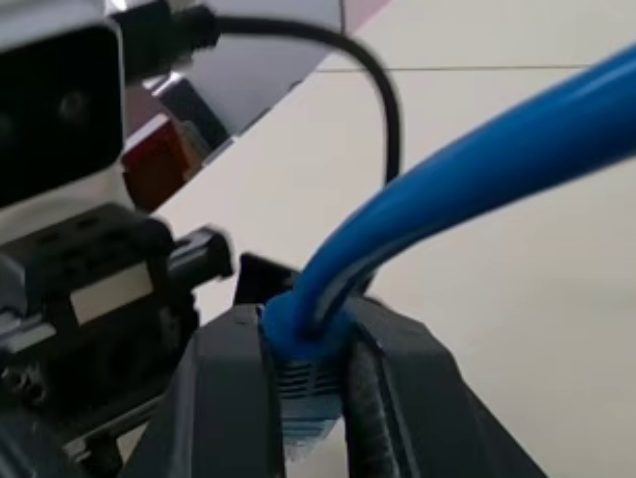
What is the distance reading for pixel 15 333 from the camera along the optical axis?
165mm

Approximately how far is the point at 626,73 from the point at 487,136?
11 mm

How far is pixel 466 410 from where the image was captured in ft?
0.240

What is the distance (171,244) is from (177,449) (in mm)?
117

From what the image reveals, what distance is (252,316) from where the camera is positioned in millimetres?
91

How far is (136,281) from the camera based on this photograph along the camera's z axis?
175 mm

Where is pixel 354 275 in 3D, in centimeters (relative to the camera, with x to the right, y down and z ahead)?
(0.3, 0.3, 7.3)

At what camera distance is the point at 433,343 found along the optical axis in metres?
0.082

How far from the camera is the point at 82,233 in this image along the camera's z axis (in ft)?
0.589

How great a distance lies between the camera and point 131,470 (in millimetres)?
67

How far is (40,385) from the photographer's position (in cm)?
17.2

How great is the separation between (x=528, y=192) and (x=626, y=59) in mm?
11

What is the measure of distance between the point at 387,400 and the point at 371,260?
1.3 centimetres

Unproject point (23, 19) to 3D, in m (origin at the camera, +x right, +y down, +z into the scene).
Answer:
(-0.060, -0.045, 0.162)

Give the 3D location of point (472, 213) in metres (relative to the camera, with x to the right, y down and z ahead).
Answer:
(0.011, -0.002, 0.063)

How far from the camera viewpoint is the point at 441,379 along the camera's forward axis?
0.251ft
